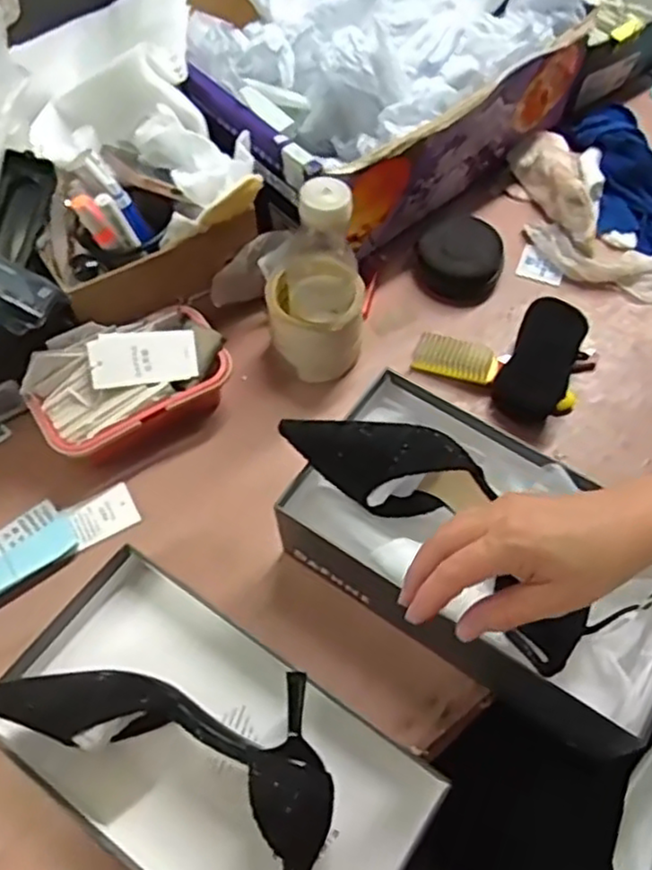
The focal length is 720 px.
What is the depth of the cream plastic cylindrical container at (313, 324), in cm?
66.7
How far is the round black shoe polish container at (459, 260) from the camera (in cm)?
74.1
